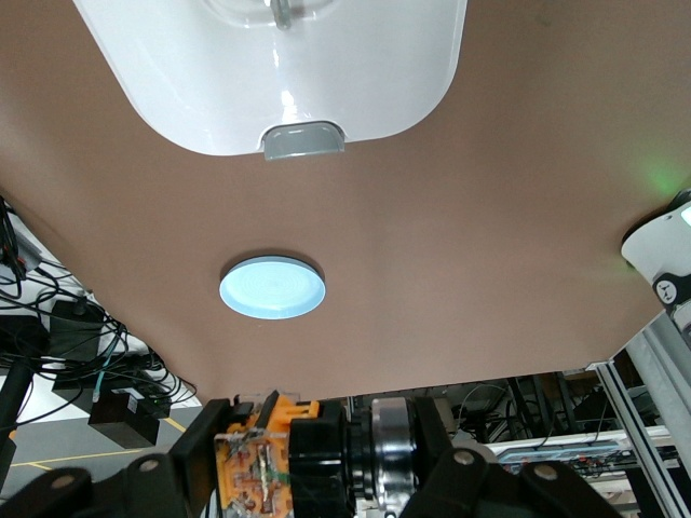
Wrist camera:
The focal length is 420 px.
- In terms of distance to the camera, which is greater: the switch at pixel (270, 459) or pixel (325, 357)?
= pixel (325, 357)
- In terms of distance to the camera, which is greater: pixel (355, 383) or pixel (619, 90)?
= pixel (355, 383)
- In terms of distance to the camera, which is greater: pixel (528, 23) or pixel (189, 30)?
= pixel (528, 23)
- In terms of distance to the camera, which is greater: pixel (229, 360) or pixel (559, 259)?
= pixel (229, 360)
- I want to know how far pixel (325, 357) is from the switch at pixel (270, 459). I need it in centimetres. Just the number.
= 92.6
- Next, the distance between pixel (229, 360) and pixel (355, 383). I need it in centimetres. Just the number.
= 38.1
